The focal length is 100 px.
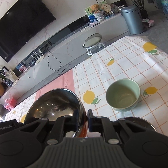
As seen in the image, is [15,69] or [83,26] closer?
[83,26]

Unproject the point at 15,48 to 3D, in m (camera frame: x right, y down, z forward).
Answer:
(-1.141, -0.607, 1.381)

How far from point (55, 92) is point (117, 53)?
1.263 feet

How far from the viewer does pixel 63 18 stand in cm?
133.4

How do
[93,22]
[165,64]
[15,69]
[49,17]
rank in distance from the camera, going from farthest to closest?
1. [15,69]
2. [93,22]
3. [49,17]
4. [165,64]

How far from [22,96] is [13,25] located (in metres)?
1.323

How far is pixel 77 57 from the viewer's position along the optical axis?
5.035ft

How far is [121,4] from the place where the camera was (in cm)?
126.0

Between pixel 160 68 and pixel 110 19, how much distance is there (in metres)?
1.270

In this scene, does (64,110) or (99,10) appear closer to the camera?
(64,110)

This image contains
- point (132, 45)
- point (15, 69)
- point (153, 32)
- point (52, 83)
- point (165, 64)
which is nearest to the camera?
point (165, 64)

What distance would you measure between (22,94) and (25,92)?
0.099 metres

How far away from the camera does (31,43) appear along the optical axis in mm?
1485

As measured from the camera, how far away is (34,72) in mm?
1594

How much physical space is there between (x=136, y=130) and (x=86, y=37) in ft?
4.817

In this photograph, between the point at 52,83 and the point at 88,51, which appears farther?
the point at 88,51

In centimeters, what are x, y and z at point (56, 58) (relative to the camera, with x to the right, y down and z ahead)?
(-40.6, -37.8, 150.2)

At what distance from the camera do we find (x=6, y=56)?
143.1 cm

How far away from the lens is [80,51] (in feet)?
4.855

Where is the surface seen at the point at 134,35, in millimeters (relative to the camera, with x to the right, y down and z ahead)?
(691, -675, 1214)

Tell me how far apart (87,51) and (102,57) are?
3.032ft

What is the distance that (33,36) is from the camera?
56.13 inches

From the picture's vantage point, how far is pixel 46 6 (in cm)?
109.7
